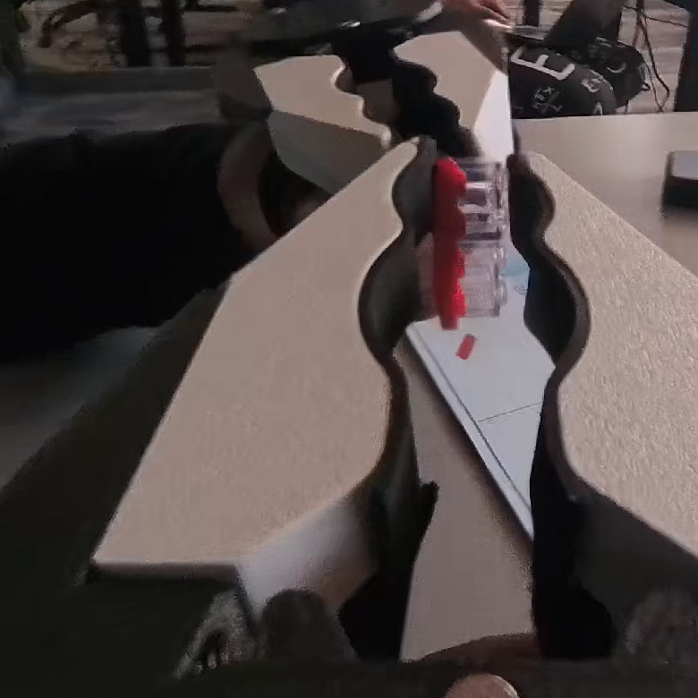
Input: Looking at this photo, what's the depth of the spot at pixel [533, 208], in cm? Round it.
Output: It's roughly 12 cm from the lens.
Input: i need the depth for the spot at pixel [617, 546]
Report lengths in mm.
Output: About 70 mm from the camera.
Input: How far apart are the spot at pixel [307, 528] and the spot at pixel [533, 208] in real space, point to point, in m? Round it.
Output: Looks like 0.07 m.
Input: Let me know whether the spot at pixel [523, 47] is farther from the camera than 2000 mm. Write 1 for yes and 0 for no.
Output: 0
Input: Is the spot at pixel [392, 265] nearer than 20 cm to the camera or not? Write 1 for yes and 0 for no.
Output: 1
